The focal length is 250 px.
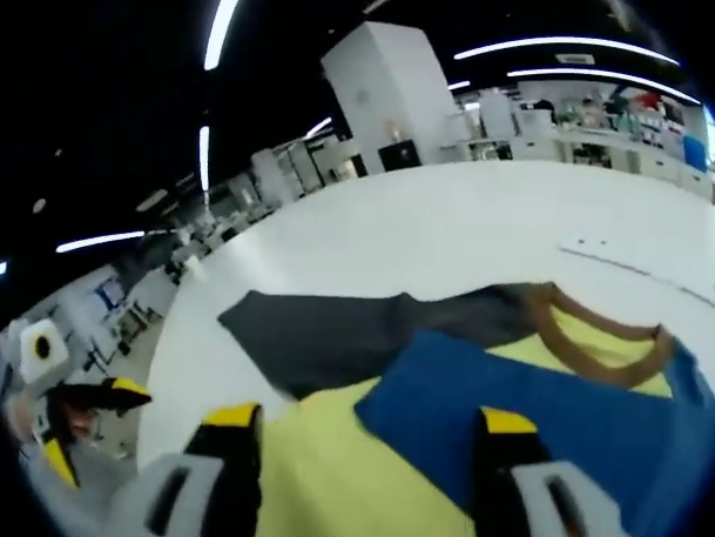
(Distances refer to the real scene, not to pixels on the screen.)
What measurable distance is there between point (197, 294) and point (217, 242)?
3691mm

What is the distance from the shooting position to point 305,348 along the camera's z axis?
229mm

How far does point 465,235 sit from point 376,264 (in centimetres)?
13.3

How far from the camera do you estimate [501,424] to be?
0.074 m

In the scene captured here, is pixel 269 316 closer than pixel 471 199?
Yes

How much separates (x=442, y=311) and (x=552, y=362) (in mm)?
105

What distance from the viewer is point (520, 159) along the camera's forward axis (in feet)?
5.077

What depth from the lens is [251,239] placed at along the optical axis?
3.262 ft

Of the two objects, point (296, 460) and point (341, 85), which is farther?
point (341, 85)

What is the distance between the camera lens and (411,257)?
31.8 centimetres

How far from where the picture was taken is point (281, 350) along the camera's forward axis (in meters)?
0.242

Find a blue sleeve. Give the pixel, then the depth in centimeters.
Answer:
[541, 403], 9.3 centimeters

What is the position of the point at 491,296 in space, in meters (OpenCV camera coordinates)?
(0.118, 0.023, 0.194)

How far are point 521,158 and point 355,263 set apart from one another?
1988 millimetres

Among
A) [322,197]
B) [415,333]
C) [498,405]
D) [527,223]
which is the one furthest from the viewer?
[322,197]

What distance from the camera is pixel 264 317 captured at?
32.2cm

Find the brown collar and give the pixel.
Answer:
[588, 339]

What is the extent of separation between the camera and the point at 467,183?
21.43 inches

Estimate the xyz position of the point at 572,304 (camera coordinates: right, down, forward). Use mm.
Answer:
(175, 24, 143)
